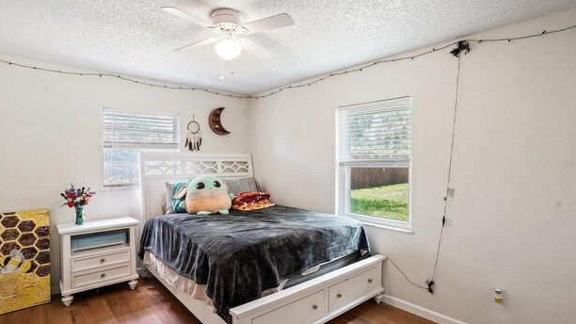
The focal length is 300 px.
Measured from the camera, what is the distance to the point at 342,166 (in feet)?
11.0

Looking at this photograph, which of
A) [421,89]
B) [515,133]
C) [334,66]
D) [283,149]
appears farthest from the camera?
[283,149]

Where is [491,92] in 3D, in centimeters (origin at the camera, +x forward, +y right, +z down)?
(227, 154, -52)

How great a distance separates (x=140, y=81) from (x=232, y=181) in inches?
64.5

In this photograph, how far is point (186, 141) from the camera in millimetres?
3992

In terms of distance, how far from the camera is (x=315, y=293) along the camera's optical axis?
2.33 metres

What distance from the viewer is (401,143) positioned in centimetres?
284

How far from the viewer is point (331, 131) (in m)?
3.41

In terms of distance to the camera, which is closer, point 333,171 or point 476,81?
point 476,81

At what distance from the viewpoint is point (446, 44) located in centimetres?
251

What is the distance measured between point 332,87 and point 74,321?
10.7 ft

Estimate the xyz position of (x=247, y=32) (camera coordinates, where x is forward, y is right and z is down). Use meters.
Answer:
(2.13, -0.29, -0.90)

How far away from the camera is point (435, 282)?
8.38 feet

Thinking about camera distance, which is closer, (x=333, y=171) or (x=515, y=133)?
(x=515, y=133)

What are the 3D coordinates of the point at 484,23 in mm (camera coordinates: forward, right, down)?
(2177, 1422, -1005)

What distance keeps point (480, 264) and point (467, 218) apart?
14.0 inches

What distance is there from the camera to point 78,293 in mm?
3059

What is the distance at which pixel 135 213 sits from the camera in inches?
141

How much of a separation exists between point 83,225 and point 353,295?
268 centimetres

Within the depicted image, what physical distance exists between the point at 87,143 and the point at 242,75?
1844mm

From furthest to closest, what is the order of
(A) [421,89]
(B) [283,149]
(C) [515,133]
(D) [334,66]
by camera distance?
(B) [283,149] > (D) [334,66] > (A) [421,89] > (C) [515,133]

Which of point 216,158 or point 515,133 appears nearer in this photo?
point 515,133

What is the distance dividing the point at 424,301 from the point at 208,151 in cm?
309
